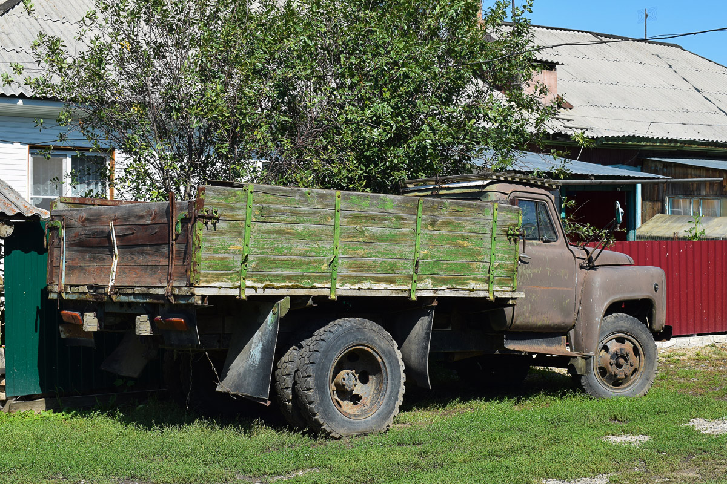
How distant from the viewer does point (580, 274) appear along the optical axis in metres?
8.44

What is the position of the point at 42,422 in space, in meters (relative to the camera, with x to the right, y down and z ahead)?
(-2.99, 1.68, 7.30)

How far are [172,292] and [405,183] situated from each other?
3764mm

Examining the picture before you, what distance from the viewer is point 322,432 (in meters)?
6.54

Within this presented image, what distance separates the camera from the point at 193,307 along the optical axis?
237 inches

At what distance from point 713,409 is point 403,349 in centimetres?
325

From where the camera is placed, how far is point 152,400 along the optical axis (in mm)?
8234

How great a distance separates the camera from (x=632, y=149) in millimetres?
19172

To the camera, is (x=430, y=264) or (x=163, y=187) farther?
(x=163, y=187)

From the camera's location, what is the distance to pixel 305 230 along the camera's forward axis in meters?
6.39

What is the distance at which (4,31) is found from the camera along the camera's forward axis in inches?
521

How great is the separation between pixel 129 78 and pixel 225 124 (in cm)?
141

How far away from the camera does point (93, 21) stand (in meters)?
9.42

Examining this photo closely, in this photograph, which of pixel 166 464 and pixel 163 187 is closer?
pixel 166 464

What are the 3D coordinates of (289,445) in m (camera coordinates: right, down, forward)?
(-0.61, 1.67, 6.42)

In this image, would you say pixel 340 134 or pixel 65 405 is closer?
pixel 65 405

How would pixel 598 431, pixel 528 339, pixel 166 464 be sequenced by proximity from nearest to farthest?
pixel 166 464 → pixel 598 431 → pixel 528 339

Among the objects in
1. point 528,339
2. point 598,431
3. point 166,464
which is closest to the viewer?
point 166,464

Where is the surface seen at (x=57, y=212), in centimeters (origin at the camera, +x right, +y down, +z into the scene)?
(-285, -27, 731)

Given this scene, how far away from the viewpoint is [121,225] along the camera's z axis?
662cm

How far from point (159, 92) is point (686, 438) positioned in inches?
268

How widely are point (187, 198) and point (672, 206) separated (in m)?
14.4

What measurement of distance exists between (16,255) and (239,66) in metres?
3.18
